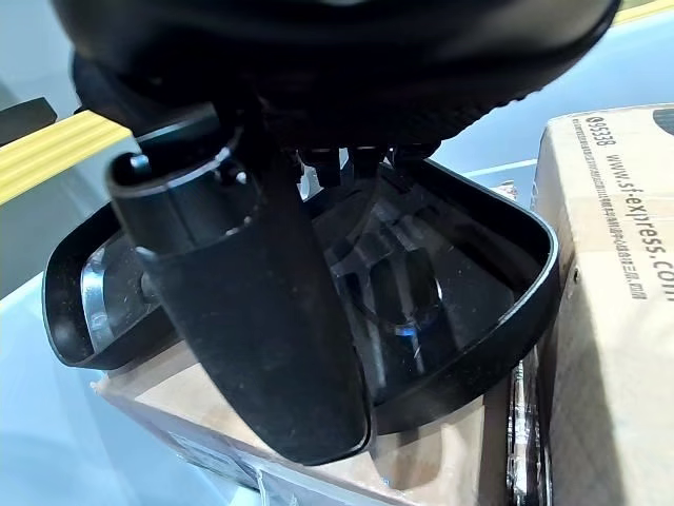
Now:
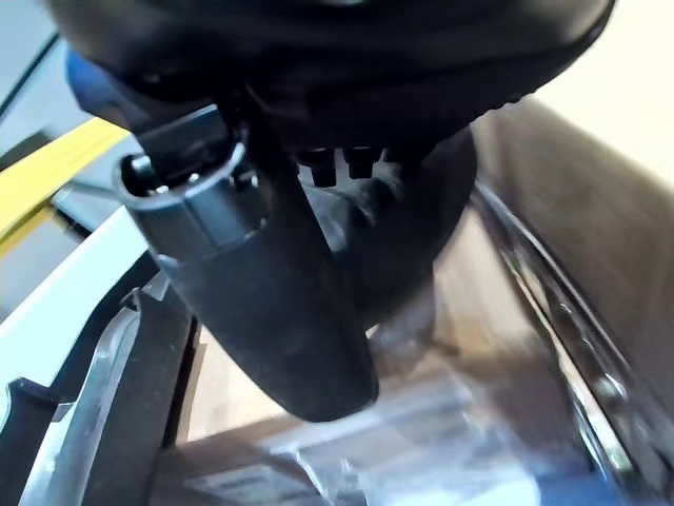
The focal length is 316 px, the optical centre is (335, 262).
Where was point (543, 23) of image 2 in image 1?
on the gripper
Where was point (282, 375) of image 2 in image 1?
on the gripper
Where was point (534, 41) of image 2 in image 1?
on the gripper
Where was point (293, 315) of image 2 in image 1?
on the gripper
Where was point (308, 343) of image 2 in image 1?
on the gripper
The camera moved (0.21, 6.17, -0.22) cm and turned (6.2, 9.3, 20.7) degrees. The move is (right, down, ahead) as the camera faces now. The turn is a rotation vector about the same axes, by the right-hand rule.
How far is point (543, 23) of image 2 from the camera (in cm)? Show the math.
Match in image 1: it moves with the camera, so can't triangulate
Depth: about 4.3 cm
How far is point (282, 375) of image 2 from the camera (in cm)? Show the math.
Match in image 1: it moves with the camera, so can't triangulate
Depth: about 7.5 cm
